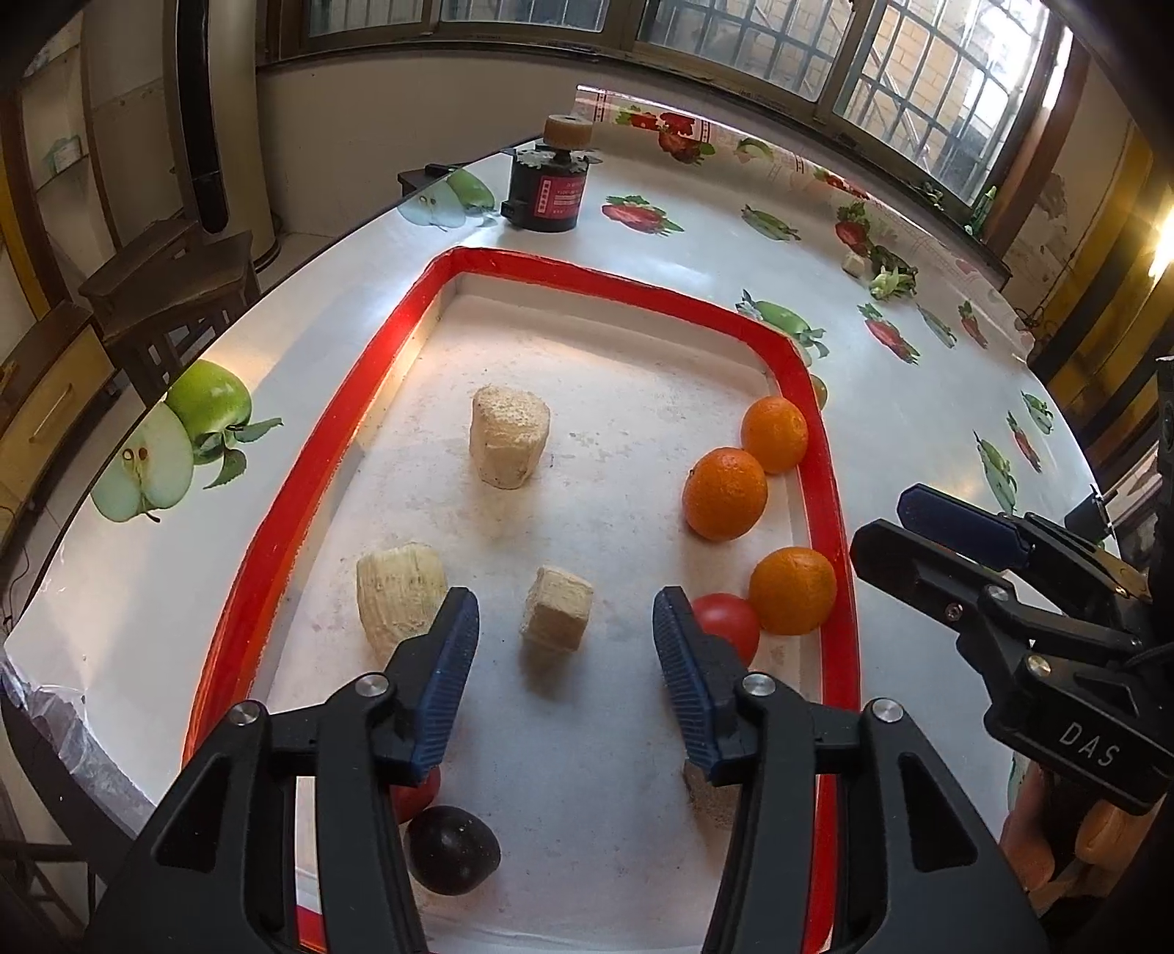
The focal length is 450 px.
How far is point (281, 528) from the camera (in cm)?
12.5
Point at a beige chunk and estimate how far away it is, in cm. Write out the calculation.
Position in the image: (511, 422)
Endpoints: (504, 488), (513, 388)
Apparent size = sqrt((513 - 504)^2 + (488 - 388)^2) = 100 px
Actual size ≈ 3.7 cm
Depth = focal length * actual size / apparent size = 450 * 3.7 / 100 = 16.6 cm
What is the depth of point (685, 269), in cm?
31.0
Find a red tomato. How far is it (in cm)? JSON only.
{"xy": [723, 614], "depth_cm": 13.5}
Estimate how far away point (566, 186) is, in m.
0.278
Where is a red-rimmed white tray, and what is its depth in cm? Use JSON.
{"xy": [242, 660], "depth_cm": 10.4}
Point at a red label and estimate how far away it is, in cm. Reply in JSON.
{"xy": [560, 194], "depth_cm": 28.1}
